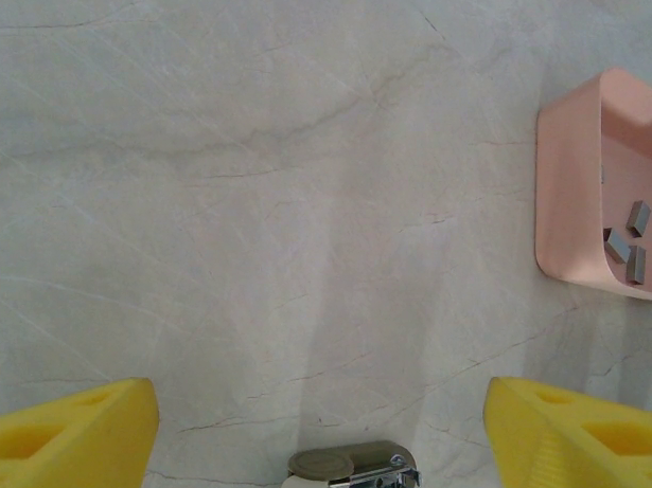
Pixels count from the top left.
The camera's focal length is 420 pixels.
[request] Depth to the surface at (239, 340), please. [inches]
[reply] 6.5 inches.
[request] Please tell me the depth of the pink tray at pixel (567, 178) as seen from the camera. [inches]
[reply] 9.7 inches.
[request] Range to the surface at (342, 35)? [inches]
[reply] 8.2 inches.
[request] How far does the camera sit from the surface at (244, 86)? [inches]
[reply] 7.0 inches.
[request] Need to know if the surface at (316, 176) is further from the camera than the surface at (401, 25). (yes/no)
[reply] No.
